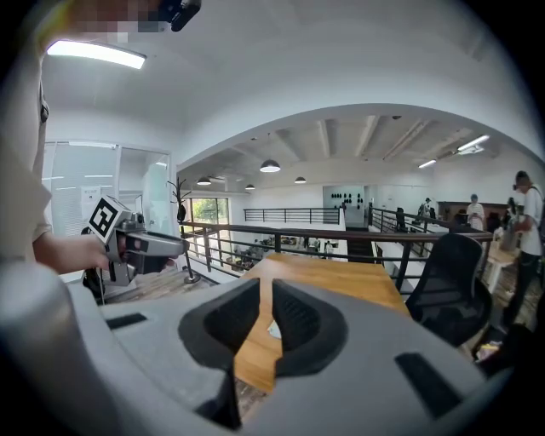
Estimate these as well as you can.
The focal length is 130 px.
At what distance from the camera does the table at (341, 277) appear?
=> 0.74 metres.
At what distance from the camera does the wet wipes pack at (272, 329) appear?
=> 0.41 metres.
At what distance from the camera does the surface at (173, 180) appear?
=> 2.03 metres.
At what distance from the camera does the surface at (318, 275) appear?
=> 0.79 metres.
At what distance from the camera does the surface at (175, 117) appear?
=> 1.85 metres.
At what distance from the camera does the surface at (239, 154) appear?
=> 4.67 metres.
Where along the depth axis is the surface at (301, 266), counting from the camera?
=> It's 0.93 metres away.
